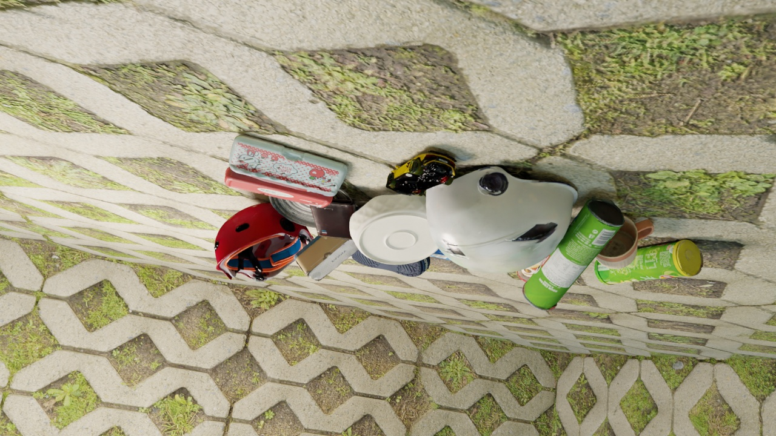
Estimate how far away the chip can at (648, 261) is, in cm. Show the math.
Opposite edges: (594, 267), (702, 256)
Actual span across the view: about 22.5 cm
Span in the image = sqrt((702 - 594)^2 + (267 - 256)^2) = 109 px
Focal length: about 560 px
Distance = focal length * actual span / span in the image = 560 * 22.5 / 109 = 115.6 cm
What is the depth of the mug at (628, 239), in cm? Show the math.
Opposite edges: (646, 218), (610, 268)
Actual span across the view: about 11.4 cm
Span in the image = sqrt((646 - 610)^2 + (268 - 218)^2) = 62 px
Distance = focal length * actual span / span in the image = 560 * 11.4 / 62 = 103.0 cm
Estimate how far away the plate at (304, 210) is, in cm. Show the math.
Opposite edges: (274, 209), (351, 200)
Actual span across the view: about 15.8 cm
Span in the image = sqrt((351 - 274)^2 + (209 - 200)^2) = 78 px
Distance = focal length * actual span / span in the image = 560 * 15.8 / 78 = 113.4 cm
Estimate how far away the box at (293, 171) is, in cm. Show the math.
Opposite edges: (228, 159), (340, 186)
Actual span across the view: about 20.7 cm
Span in the image = sqrt((340 - 228)^2 + (186 - 159)^2) = 115 px
Distance = focal length * actual span / span in the image = 560 * 20.7 / 115 = 100.8 cm
